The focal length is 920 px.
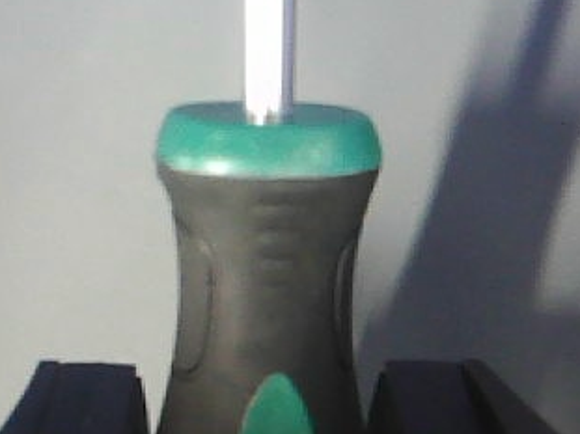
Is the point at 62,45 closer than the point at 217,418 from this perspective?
No

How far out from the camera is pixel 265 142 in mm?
92

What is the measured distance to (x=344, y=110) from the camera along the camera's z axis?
9.7 cm

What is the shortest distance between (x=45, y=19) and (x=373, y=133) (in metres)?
0.148

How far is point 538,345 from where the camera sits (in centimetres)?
15.3

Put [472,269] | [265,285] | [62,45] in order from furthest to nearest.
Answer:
[62,45], [472,269], [265,285]

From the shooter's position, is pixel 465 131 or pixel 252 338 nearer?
pixel 252 338

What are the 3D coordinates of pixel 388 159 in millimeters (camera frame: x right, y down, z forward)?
(19, -11, 175)

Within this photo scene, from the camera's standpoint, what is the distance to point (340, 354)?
0.098m

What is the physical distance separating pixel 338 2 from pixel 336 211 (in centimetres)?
10.8

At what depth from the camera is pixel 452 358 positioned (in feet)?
0.493

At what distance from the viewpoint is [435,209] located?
167mm

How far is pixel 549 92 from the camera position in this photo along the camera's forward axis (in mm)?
168

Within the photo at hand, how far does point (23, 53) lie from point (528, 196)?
0.415 feet

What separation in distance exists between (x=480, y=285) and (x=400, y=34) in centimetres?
5.5

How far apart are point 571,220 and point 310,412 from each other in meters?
0.080

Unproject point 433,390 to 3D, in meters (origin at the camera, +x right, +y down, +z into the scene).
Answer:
(0.015, 0.018, 0.098)

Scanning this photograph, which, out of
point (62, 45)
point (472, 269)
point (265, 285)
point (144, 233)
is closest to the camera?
point (265, 285)

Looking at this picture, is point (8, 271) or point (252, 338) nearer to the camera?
point (252, 338)

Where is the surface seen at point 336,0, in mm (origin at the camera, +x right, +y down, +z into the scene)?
(10, -45, 193)

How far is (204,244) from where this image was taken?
9.4 centimetres

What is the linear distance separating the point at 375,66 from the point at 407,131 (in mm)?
17

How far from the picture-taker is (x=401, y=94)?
179mm
